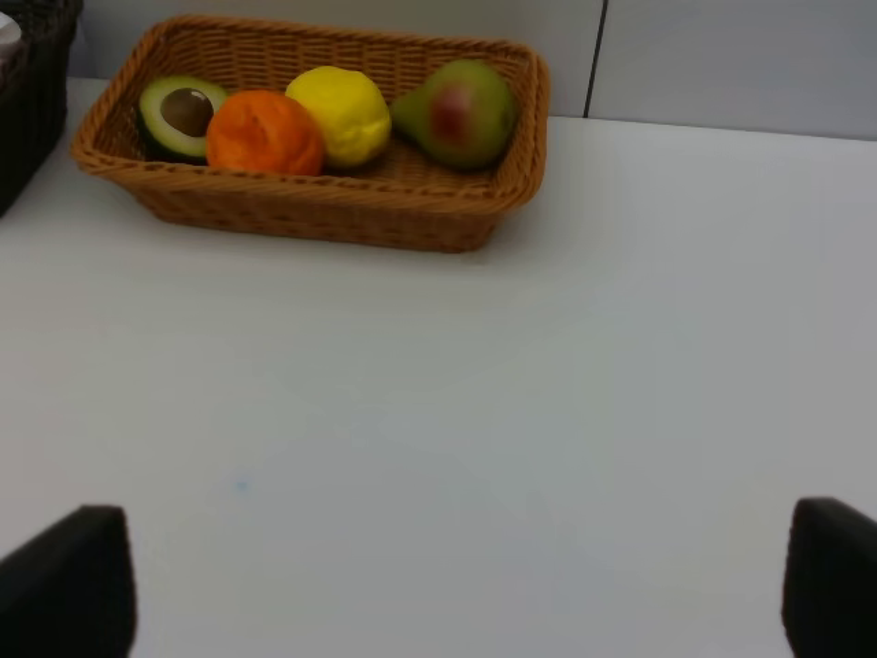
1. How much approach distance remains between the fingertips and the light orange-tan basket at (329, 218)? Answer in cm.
Looks like 39.9 centimetres.
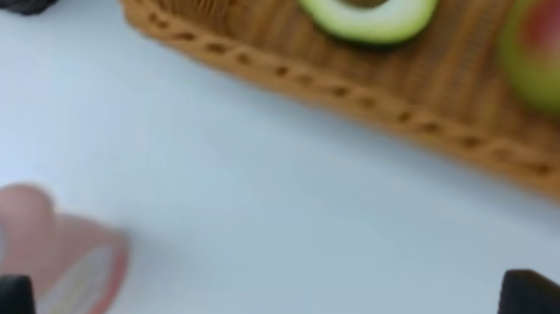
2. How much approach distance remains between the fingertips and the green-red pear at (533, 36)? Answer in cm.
Looks like 13.8 centimetres.
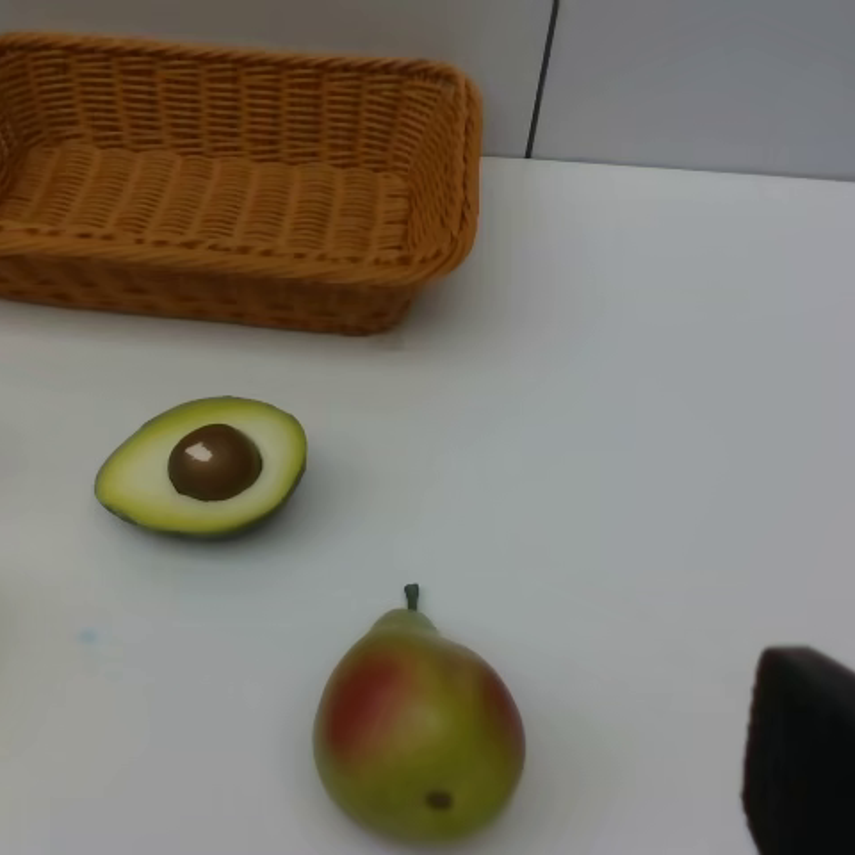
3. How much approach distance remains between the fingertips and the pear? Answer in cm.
Looks like 18.5 centimetres.
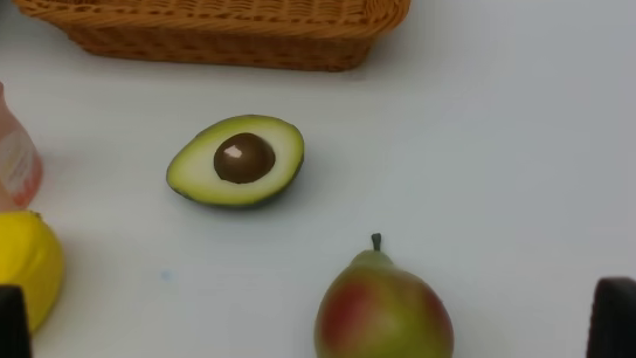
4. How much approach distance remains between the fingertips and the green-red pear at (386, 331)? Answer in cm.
Looks like 18.5 centimetres.
